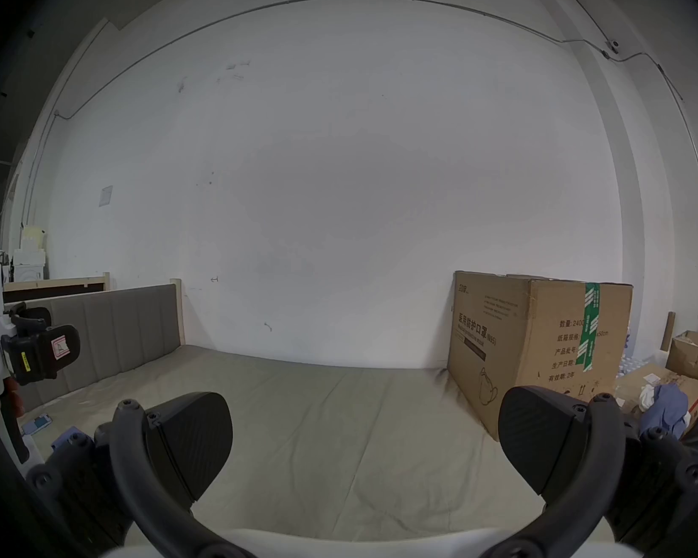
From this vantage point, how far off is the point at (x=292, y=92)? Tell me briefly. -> Measured from the camera, the point at (x=292, y=92) is 1.104 meters away.
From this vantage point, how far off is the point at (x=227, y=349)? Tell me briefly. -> Measured from the camera, the point at (x=227, y=349) is 1.220 meters away.
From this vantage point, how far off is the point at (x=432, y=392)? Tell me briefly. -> Measured from the camera, the point at (x=432, y=392) is 0.867 meters away.
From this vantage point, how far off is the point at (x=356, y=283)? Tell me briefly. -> Measured from the camera, the point at (x=356, y=283) is 1.139 meters away.
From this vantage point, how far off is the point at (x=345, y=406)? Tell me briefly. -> Measured from the camera, the point at (x=345, y=406) is 0.780 meters away.
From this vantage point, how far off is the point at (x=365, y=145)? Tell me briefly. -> Measured from the camera, the point at (x=365, y=145) is 1.093 meters away.
